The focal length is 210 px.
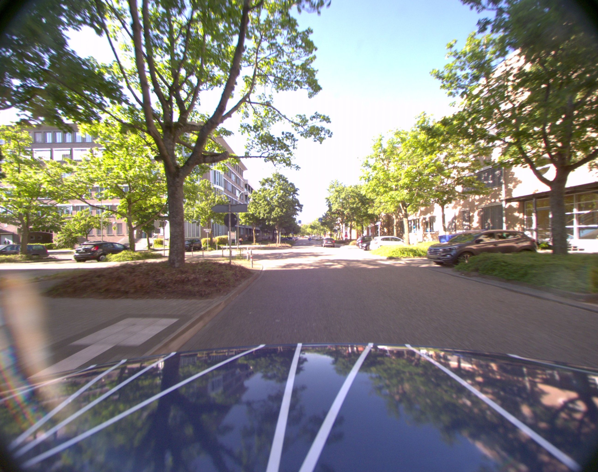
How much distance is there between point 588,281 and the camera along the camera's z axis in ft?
16.8

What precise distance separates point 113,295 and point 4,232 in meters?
62.6

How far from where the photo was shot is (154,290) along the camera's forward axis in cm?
531

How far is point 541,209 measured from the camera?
16.1 m

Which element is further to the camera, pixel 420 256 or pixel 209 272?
pixel 420 256

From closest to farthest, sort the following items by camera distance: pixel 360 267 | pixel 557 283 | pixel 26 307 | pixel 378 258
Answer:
pixel 26 307 < pixel 557 283 < pixel 360 267 < pixel 378 258

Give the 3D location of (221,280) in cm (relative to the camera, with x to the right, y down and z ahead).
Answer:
(-237, 128, 632)

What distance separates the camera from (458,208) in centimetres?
2428

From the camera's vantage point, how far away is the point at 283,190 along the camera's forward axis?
33455mm

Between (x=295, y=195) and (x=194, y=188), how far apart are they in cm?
1953

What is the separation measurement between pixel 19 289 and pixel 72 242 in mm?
43175

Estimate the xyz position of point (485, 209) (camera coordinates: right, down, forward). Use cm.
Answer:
(1826, -286, 2065)

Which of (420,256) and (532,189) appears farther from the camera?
(532,189)

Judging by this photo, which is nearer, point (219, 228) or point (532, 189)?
point (532, 189)

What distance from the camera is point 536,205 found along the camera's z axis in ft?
49.3

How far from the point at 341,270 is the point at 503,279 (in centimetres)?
567

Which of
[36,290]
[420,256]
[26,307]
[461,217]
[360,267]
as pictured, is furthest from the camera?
[461,217]

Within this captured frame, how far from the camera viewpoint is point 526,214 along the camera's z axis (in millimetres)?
17176

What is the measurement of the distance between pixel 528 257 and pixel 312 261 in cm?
977

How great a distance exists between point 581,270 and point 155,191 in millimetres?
20694

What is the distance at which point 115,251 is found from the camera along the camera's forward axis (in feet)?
51.7

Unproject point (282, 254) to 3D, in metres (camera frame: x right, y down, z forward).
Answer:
(-1.70, 1.49, 19.95)

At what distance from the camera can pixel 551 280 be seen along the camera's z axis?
556cm
